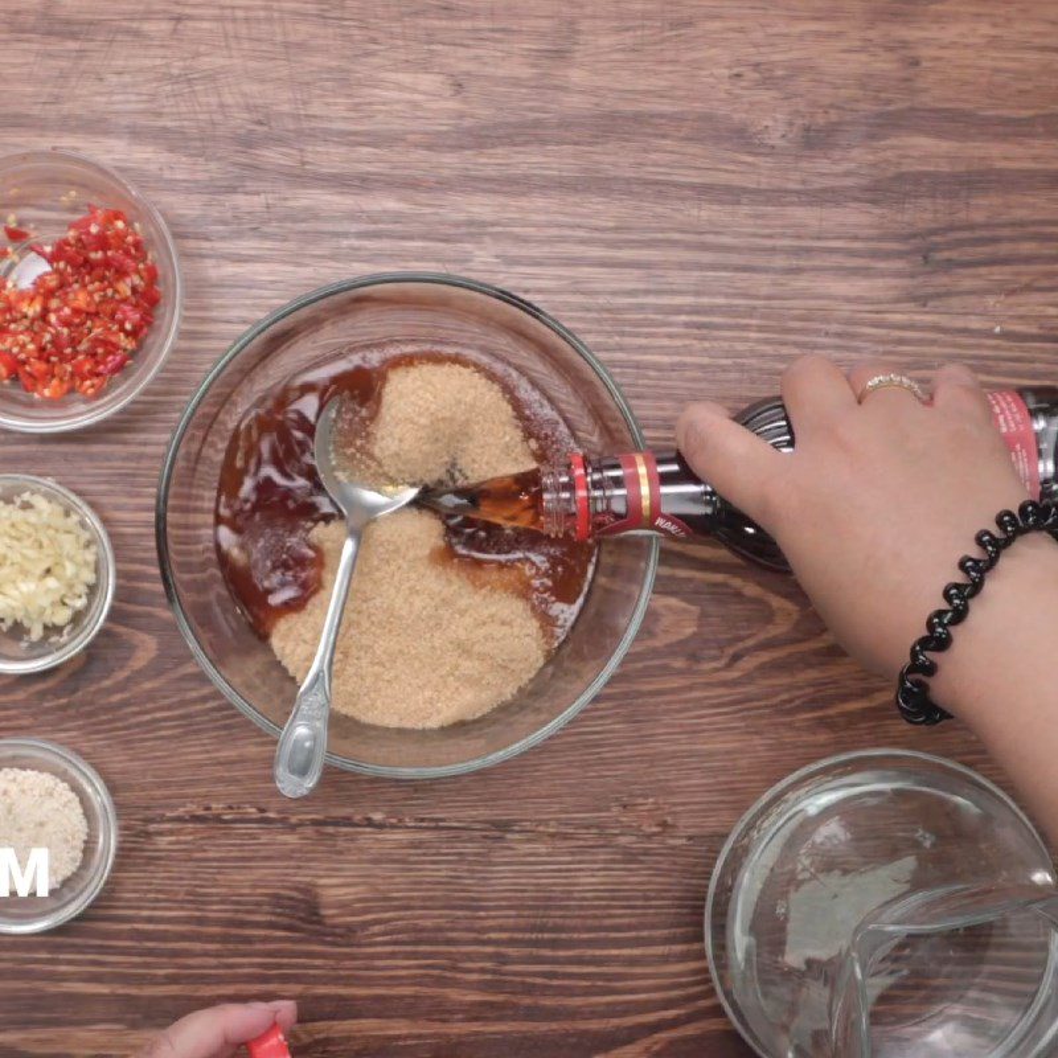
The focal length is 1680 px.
object width the large glass mixing bowl at (x=410, y=332) (cm): 21.5
the large glass mixing bowl at (x=410, y=332) distance to camera (cm): 73.4
